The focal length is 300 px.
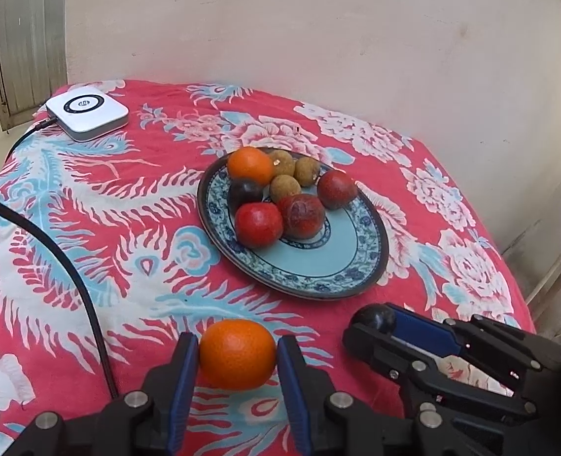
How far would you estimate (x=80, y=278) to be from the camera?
5.61 inches

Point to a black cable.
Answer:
(60,252)

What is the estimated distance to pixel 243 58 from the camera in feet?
1.099

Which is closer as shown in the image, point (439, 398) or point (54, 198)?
point (439, 398)

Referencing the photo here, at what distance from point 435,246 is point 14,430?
1.180 ft

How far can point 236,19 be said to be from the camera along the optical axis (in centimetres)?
29.4

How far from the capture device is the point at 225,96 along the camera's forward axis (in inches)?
13.20

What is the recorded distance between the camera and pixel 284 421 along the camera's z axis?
0.426 ft

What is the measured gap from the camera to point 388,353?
13.4cm

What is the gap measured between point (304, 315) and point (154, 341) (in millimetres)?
89

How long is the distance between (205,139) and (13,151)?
0.615 feet

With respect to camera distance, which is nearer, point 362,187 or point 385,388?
point 385,388

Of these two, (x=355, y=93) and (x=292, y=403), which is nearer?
(x=292, y=403)

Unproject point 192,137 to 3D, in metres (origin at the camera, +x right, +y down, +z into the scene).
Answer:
(-0.079, -0.086, 0.266)

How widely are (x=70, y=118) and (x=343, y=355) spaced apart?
294 millimetres

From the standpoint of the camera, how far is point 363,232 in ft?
0.796

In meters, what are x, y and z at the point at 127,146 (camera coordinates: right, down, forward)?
(-0.130, -0.075, 0.233)

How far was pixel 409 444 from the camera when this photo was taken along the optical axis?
0.062 m
